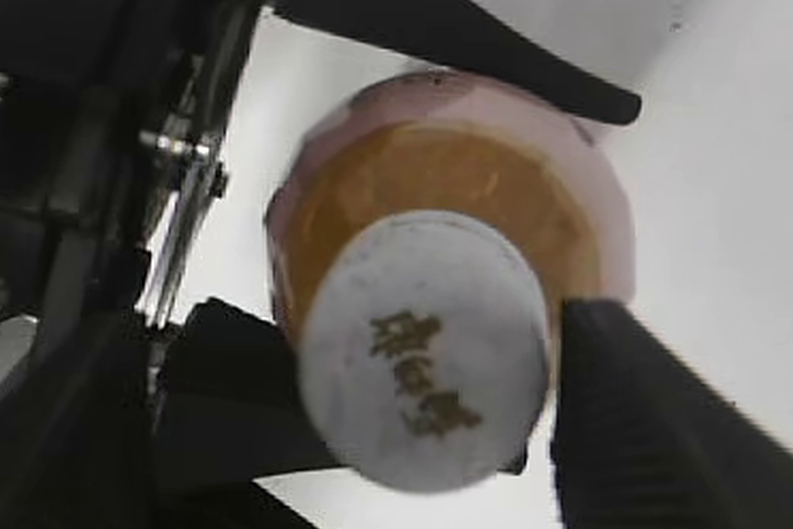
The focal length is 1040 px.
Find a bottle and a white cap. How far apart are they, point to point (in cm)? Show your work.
Bottle: at (461, 276), depth: about 11.9 cm
White cap: at (425, 342), depth: about 11.8 cm
Offset in the image plane: about 0.9 cm
Depth offset = 11.9 - 11.8 = 0.1 cm
Total distance = sqrt(offset in the image plane^2 + depth offset^2) = sqrt(0.9^2 + 0.1^2) = 0.9 cm
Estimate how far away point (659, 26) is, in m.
0.319
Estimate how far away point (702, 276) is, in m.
0.329
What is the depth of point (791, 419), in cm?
33.1
